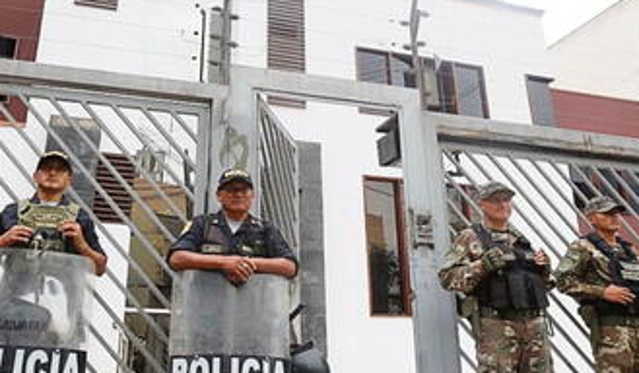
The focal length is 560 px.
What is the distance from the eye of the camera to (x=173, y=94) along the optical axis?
3.22 m

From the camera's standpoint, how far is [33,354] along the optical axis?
215 cm

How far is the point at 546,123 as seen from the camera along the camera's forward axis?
1134 cm

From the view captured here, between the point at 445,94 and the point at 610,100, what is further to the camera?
the point at 610,100

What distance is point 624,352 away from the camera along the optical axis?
356cm

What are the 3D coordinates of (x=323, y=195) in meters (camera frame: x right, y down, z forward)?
(0.04, 0.14, 8.98)

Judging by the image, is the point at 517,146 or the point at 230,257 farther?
the point at 517,146

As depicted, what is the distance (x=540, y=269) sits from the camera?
3.36 metres

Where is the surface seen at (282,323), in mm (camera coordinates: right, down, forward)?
(-176, 630, 2594)

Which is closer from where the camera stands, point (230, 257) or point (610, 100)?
point (230, 257)

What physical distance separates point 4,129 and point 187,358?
268 inches

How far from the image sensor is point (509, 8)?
1197cm

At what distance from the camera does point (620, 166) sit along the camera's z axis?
14.5 ft

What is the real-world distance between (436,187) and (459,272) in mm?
694

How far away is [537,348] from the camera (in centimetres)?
324

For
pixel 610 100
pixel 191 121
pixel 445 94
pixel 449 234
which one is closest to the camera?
pixel 449 234

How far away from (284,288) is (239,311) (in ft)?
0.83

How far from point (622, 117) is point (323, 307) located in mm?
8844

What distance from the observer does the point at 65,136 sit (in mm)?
7937

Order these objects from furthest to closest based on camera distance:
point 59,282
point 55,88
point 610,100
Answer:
point 610,100, point 55,88, point 59,282

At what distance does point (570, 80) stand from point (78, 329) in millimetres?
17619

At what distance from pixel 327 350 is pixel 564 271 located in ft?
16.4

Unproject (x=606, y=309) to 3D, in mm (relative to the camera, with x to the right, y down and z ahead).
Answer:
(1767, 764, 3639)
